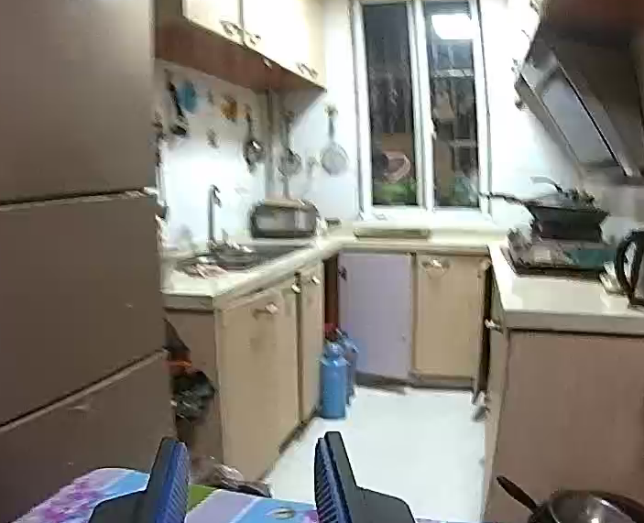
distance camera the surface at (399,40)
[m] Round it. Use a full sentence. In this image, the depth of the surface at (399,40) is roughly 3.26 m.
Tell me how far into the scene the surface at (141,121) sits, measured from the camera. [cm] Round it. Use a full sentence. Relative to the camera, the surface at (141,121) sits at a depth of 110 cm.
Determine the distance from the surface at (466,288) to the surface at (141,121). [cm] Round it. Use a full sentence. Taking depth into account, the surface at (466,288) and the surface at (141,121) are 206 cm apart.
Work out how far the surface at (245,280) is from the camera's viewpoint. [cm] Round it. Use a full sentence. The z-distance from the camera to the surface at (245,280) is 183 cm.
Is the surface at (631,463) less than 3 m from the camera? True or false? True.
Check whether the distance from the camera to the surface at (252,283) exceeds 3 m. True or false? False.
